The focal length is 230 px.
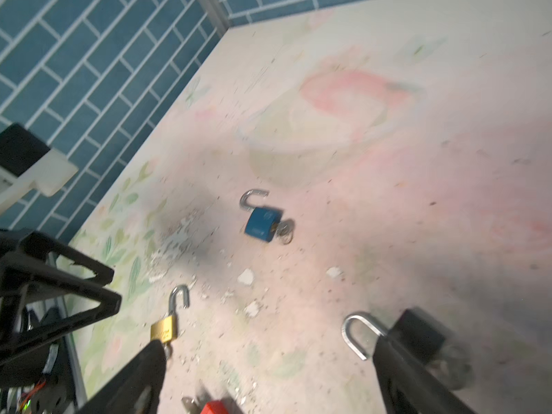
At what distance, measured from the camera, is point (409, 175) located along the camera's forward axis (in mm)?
239

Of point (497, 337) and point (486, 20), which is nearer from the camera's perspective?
point (497, 337)

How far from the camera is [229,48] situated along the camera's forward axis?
592 mm

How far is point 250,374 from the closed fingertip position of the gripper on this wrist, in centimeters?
15.9

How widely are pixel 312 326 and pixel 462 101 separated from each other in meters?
0.259

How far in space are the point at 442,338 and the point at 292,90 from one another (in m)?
0.361

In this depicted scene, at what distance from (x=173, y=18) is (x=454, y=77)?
656 millimetres

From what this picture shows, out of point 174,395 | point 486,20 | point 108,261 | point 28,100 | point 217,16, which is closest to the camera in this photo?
point 174,395

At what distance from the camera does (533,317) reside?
158 millimetres

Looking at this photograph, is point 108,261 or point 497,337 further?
point 108,261

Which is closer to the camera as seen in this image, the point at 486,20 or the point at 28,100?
the point at 486,20

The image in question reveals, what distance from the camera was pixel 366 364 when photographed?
183 mm

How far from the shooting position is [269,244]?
27.4 cm

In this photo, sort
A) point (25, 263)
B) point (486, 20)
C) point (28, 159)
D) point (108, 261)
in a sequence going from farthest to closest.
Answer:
point (108, 261), point (486, 20), point (28, 159), point (25, 263)

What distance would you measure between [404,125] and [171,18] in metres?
0.646

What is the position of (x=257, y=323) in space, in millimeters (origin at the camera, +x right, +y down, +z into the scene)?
(-20, 114, 237)

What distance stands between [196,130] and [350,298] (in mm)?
423

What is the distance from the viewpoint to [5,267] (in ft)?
0.433

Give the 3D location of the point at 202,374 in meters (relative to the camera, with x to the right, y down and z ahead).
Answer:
(-0.079, 0.167, 0.237)

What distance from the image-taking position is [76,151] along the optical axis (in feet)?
1.772

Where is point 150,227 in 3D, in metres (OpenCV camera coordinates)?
(-0.221, 0.035, 0.400)

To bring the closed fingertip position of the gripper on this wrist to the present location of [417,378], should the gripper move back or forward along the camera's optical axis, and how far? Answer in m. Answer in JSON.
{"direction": "back", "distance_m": 0.022}

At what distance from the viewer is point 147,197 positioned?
0.452 m

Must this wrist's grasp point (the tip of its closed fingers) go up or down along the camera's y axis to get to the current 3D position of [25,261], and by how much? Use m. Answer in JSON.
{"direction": "up", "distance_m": 0.022}

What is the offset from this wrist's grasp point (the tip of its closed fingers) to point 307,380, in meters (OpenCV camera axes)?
(0.032, 0.084, 0.103)

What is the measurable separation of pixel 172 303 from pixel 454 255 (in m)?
0.312

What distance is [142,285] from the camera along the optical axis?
344mm
